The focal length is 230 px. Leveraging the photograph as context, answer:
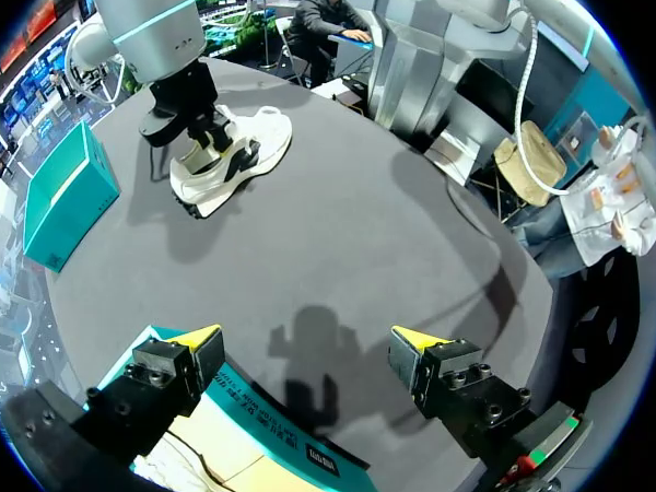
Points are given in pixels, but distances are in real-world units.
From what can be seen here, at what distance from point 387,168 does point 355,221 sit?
16.3 centimetres

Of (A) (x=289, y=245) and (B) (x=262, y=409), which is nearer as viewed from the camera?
(B) (x=262, y=409)

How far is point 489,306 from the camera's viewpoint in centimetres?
38.7

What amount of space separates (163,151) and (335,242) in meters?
0.50

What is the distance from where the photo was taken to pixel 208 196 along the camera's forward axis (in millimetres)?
368

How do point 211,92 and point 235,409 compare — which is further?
point 211,92

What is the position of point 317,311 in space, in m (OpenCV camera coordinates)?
(-0.016, 0.102, 0.353)

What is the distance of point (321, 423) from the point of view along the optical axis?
11.07 inches

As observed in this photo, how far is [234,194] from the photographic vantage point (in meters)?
0.42

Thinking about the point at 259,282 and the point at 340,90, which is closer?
the point at 259,282

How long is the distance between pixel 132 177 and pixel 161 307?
1.173 ft

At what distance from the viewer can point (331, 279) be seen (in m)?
0.38

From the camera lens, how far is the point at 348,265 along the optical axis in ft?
1.28

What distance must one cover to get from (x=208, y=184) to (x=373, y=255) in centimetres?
31.2

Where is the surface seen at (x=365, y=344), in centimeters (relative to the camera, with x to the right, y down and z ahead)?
(6.1, 15.6, 34.0)

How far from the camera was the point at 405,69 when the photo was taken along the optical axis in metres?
0.58

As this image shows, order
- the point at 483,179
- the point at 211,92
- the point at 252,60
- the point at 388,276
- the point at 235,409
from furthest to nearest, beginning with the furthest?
the point at 252,60
the point at 483,179
the point at 388,276
the point at 211,92
the point at 235,409

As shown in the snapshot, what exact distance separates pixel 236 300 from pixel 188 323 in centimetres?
9.6

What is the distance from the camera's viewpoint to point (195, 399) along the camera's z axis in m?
0.07

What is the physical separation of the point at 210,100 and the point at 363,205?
1.065 feet

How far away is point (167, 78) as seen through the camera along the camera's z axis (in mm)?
163

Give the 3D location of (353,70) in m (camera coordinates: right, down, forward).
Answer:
(0.163, -1.025, 1.064)

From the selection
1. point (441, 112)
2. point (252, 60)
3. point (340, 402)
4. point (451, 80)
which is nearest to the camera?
point (340, 402)
